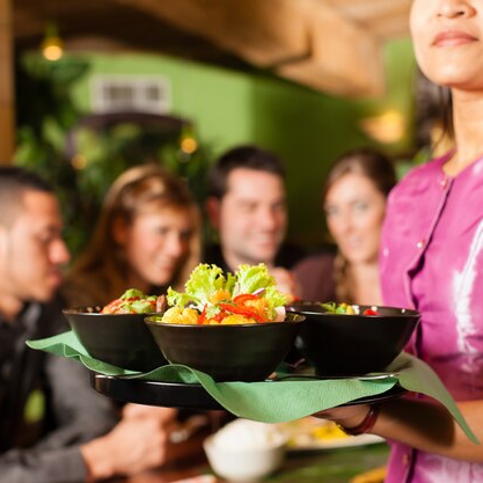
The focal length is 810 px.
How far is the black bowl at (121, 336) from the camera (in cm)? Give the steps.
Endpoints: (64, 310), (166, 363)
Physical span ≈ 12.3 cm
Apparent span = √((166 − 64)² + (363 − 310)²) = 115 px
Depth = focal length × physical span ÷ apparent span = 810 × 12.3 ÷ 115 = 86.6 cm
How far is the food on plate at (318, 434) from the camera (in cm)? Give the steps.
Endpoints: (286, 444), (345, 434)
Physical span ≈ 15.4 cm
Apparent span = √((345 − 286)² + (444 − 434)²) = 60 px
Depth = focal length × physical span ÷ apparent span = 810 × 15.4 ÷ 60 = 207.9 cm
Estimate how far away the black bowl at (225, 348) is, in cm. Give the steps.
Endpoints: (145, 323), (304, 320)
Physical span ≈ 15.0 cm
Apparent span = √((304 − 145)² + (323 − 320)²) = 159 px
Depth = focal length × physical span ÷ apparent span = 810 × 15.0 ÷ 159 = 76.4 cm
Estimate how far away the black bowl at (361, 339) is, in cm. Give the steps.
Endpoints: (287, 309), (419, 315)
Physical span ≈ 13.8 cm
Apparent span = √((419 − 287)² + (315 − 309)²) = 132 px
Depth = focal length × physical span ÷ apparent span = 810 × 13.8 ÷ 132 = 84.7 cm
